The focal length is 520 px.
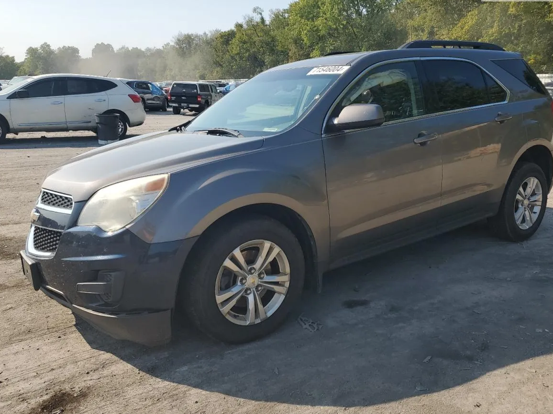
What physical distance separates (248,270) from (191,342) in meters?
0.63

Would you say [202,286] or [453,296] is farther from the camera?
[453,296]

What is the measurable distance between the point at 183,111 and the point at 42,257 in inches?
1102

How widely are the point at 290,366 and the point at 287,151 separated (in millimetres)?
1359

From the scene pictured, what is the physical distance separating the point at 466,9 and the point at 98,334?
188ft

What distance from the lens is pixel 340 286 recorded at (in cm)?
427

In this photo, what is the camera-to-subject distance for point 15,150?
12.8m

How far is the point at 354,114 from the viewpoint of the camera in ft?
11.6

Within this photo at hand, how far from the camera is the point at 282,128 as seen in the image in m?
3.64

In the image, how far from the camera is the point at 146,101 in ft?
95.7

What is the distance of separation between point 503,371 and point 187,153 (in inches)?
89.6

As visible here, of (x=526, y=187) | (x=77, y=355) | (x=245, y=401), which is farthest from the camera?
(x=526, y=187)

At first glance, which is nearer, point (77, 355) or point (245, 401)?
point (245, 401)

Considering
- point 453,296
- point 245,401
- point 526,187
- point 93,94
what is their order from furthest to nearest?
point 93,94 > point 526,187 > point 453,296 > point 245,401

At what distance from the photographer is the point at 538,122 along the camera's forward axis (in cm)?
512

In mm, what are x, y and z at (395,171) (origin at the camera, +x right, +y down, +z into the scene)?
(911, -270, 3949)

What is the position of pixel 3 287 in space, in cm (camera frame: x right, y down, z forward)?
(-223, 66, 431)

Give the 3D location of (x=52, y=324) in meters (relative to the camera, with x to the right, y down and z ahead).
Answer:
(-1.56, 0.82, 3.67)

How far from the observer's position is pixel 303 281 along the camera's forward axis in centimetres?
355

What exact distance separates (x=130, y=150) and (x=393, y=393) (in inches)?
92.9

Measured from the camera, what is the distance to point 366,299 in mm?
3972

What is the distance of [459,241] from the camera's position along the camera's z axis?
531cm

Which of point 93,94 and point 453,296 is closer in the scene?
point 453,296
